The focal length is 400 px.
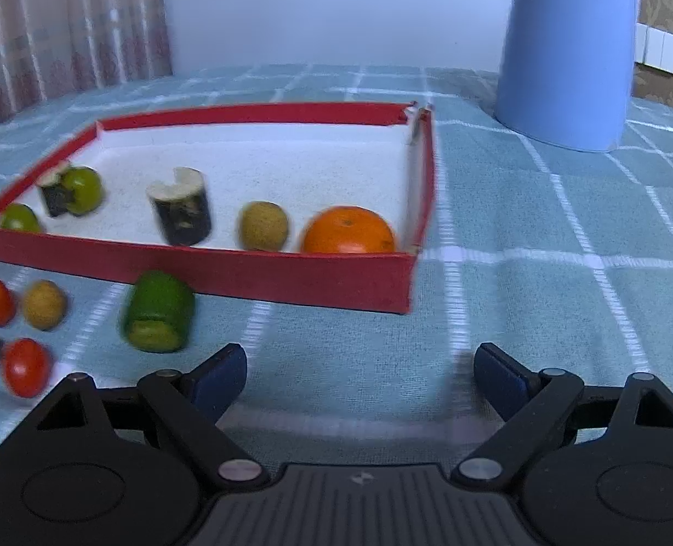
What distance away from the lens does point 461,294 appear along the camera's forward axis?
0.628 feet

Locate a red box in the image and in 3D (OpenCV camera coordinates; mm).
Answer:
[267,277], at (-31, 2, 180)

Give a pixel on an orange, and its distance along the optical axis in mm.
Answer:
(349, 230), 180 mm

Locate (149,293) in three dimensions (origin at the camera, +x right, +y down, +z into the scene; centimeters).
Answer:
(-8.0, 0.9, 16.2)

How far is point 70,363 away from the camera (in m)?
0.165

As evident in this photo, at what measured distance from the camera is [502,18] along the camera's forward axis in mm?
787

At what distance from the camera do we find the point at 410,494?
53 millimetres

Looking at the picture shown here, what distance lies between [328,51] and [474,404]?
110.2 centimetres

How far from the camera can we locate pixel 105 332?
18.1cm

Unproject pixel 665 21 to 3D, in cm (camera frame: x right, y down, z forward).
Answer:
(68.8, -52.3, 52.5)

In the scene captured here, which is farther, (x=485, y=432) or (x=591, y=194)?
(x=591, y=194)

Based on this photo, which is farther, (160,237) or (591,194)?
(591,194)

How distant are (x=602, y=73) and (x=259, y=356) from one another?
1.212 feet

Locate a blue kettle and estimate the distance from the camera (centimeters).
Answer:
[568,35], 27.8 centimeters

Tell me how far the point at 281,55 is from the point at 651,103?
0.978 meters

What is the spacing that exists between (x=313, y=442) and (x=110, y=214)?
8.75 inches

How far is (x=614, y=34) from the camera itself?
0.859 ft

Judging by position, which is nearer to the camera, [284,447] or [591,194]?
[284,447]

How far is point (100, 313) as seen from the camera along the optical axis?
192mm

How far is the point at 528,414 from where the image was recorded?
7.0 centimetres
